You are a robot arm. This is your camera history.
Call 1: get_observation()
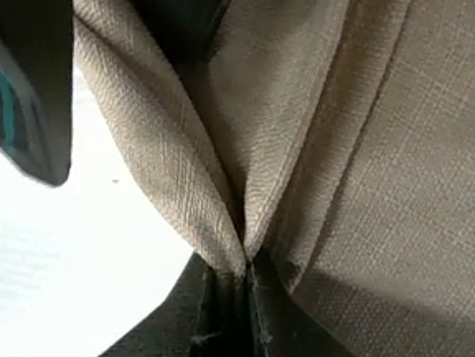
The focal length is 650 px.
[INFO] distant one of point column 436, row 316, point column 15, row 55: point column 436, row 316
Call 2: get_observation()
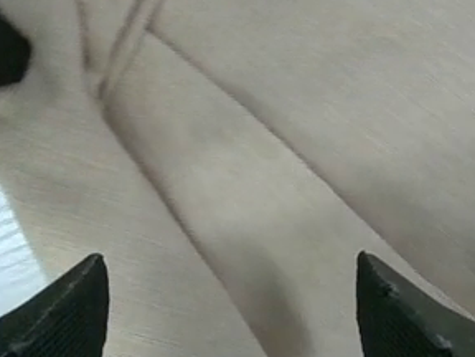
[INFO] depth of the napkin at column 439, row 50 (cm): 19.1
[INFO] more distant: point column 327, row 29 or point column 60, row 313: point column 327, row 29
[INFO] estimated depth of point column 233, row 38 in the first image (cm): 14.0
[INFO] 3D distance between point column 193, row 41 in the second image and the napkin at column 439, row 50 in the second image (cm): 7.3
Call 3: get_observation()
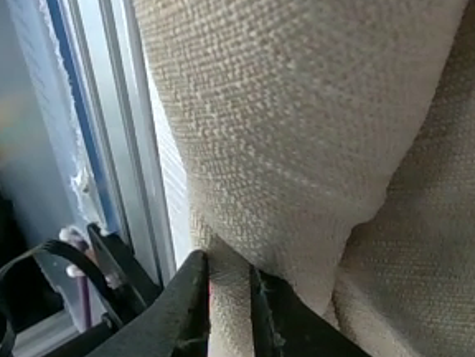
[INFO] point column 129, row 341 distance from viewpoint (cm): 9.7
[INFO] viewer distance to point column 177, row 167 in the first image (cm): 13.5
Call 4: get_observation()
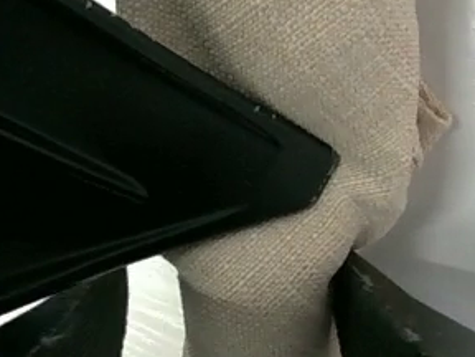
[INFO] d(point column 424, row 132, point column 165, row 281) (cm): 10.1
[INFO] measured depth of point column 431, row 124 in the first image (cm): 12.1
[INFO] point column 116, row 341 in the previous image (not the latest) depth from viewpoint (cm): 9.8
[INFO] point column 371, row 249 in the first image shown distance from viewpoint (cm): 13.3
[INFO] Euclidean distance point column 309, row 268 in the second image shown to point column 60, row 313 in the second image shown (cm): 11.1
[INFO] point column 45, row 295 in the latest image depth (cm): 10.8
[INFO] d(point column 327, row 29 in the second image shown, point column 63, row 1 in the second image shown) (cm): 7.8
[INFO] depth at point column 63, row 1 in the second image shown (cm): 18.9
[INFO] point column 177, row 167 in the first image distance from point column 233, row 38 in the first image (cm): 3.1
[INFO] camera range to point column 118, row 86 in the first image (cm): 13.9
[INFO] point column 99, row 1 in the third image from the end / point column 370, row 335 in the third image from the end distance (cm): 12.2
